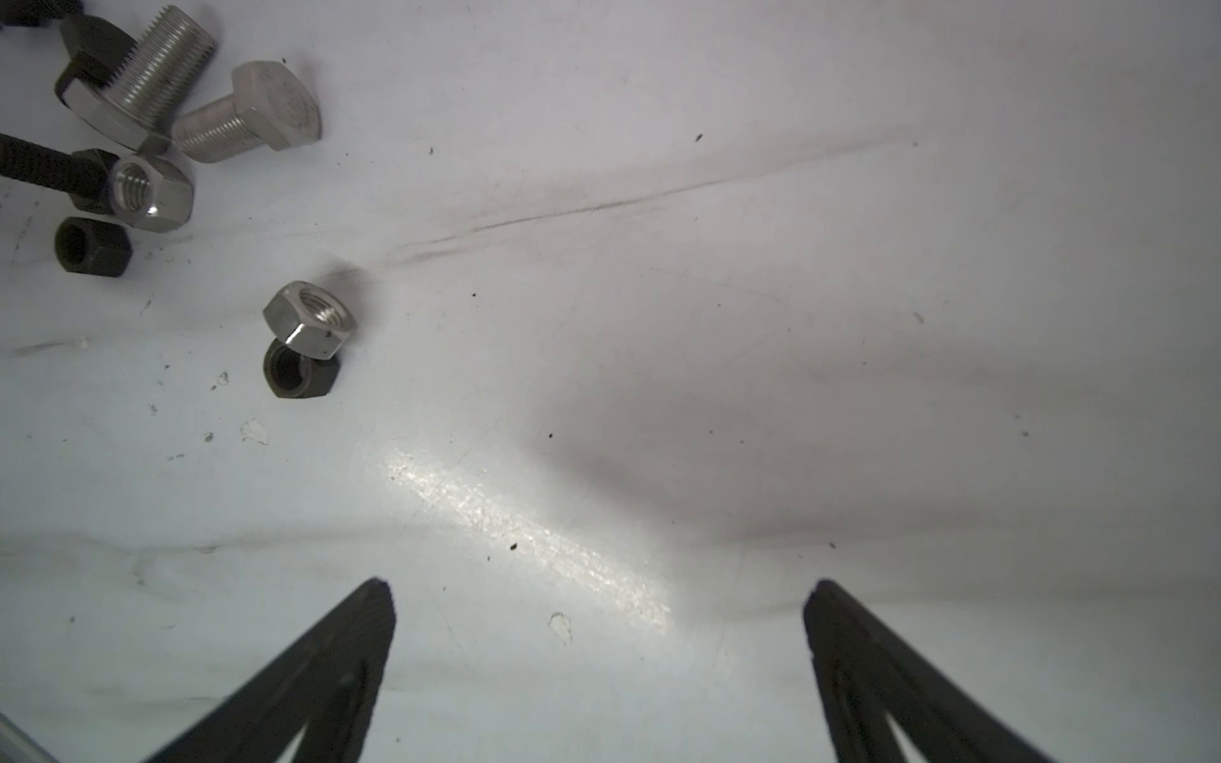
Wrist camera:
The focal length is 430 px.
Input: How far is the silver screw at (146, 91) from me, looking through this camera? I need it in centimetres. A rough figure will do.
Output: roughly 16 centimetres
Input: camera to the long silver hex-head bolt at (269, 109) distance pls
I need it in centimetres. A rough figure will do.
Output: roughly 14 centimetres
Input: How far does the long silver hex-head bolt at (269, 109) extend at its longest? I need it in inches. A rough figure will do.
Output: roughly 2 inches
